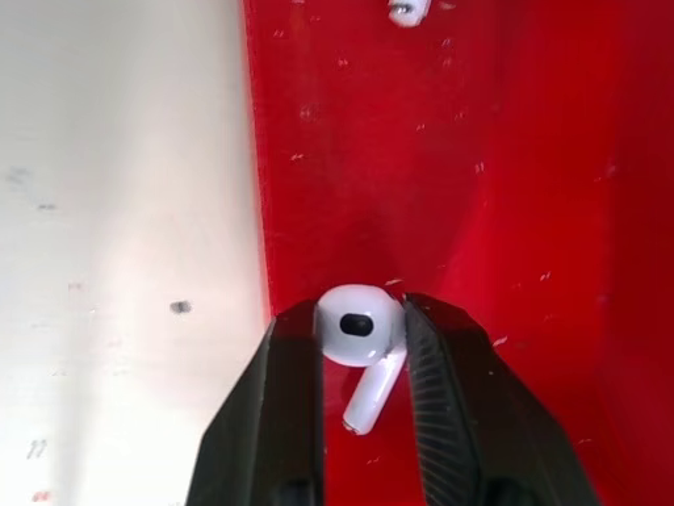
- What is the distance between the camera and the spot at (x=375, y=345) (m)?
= 0.098
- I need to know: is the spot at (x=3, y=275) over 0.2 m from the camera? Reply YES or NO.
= NO.
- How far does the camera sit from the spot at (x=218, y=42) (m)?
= 0.119
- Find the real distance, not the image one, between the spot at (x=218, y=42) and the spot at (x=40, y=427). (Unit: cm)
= 10.7
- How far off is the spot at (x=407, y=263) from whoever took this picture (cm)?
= 12.8
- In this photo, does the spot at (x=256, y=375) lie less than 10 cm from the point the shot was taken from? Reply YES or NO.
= YES.
